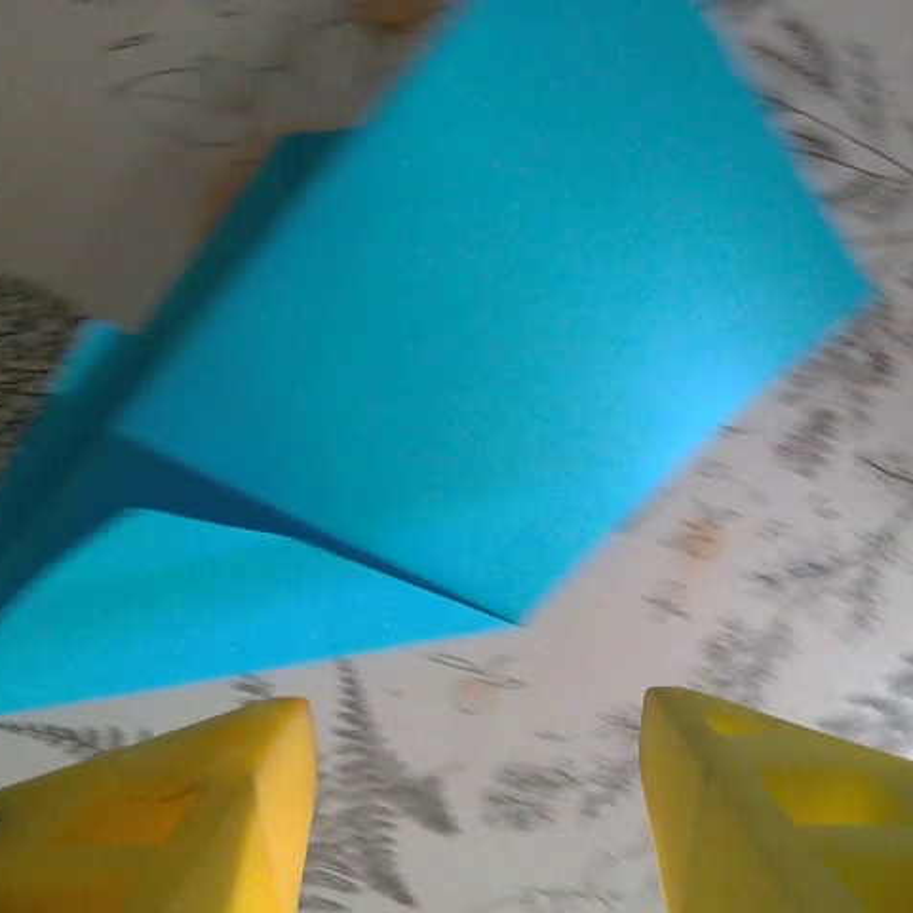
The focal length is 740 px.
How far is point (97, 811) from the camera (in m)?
0.069
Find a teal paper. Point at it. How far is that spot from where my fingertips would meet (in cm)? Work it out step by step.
Where the fingertips would meet: at (479, 728), depth ≈ 9.4 cm
Teal paper: at (478, 314), depth ≈ 12.6 cm
Ahead = object depth - fingertip depth = 12.6 - 9.4 = 3.2 cm
Right of the fingertips ≈ 0.0 cm
Down from the fingertips ≈ -5.9 cm
Total distance = √(ahead² + right² + down²) = √(3.2² + 0.0² + (-5.9)²) = 6.7 cm
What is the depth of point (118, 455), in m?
0.121
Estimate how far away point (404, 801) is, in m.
0.167
